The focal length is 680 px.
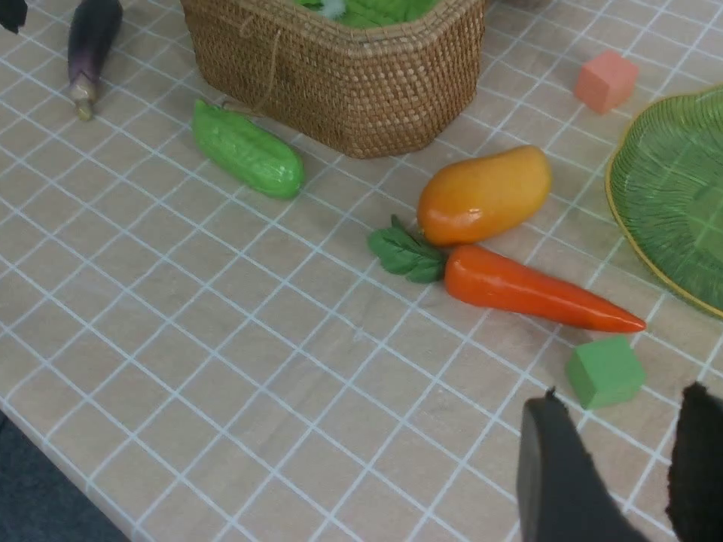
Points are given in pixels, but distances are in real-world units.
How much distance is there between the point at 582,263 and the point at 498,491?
0.648ft

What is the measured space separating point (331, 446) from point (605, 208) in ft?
0.986

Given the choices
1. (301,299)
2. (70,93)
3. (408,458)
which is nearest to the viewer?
(408,458)

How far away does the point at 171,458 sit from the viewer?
0.467 m

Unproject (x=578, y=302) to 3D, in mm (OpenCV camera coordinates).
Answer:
(156, 23, 493)

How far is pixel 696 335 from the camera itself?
1.637 feet

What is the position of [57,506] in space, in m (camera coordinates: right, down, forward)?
(-0.548, 0.425, 1.227)

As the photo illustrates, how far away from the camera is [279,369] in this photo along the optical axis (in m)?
0.503

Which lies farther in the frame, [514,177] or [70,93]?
[70,93]

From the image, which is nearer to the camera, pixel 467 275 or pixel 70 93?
pixel 467 275

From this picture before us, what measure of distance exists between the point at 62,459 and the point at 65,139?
328mm

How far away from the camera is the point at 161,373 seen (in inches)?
19.92

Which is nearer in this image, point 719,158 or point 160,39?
point 719,158

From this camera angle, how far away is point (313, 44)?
0.524 m

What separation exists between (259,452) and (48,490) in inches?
38.00

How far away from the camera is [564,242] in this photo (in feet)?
1.818

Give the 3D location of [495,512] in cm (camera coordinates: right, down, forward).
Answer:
(8.5, 15.5, 43.6)

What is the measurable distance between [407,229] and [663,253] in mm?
201

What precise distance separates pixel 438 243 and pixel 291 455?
19.5 centimetres

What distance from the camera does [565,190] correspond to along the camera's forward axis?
0.585 metres

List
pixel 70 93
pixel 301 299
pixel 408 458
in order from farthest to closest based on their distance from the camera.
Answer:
pixel 70 93 > pixel 301 299 > pixel 408 458

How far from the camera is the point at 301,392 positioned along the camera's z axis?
49.2cm

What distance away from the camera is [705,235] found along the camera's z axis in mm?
548
